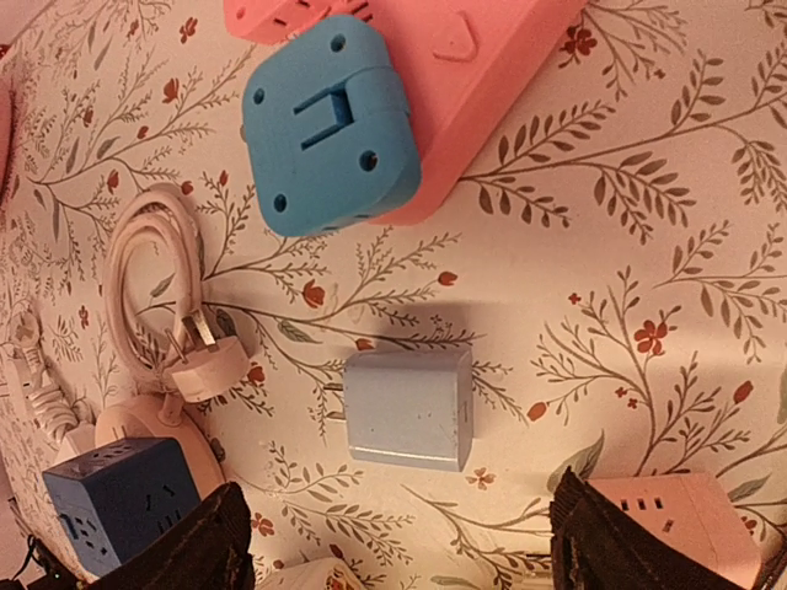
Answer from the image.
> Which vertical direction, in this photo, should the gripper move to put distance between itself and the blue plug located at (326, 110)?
down
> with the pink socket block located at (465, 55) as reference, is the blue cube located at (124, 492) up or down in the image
down
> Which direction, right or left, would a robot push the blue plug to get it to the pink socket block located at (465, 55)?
right
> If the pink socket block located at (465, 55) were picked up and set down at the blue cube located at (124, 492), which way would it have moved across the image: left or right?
left
